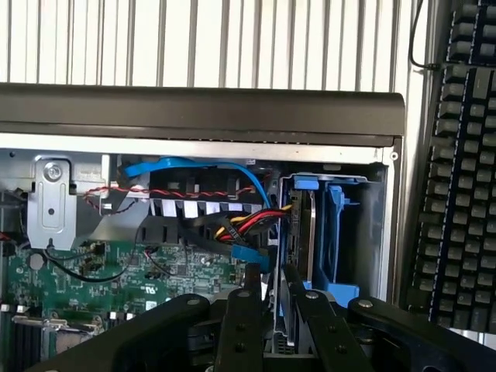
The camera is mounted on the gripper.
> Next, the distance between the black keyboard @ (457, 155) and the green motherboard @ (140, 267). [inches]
15.1
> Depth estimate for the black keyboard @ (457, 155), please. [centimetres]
32.6
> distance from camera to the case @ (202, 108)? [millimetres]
202
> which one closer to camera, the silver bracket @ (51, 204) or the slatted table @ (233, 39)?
silver bracket
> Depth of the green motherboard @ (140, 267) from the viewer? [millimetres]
369
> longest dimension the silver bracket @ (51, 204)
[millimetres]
83
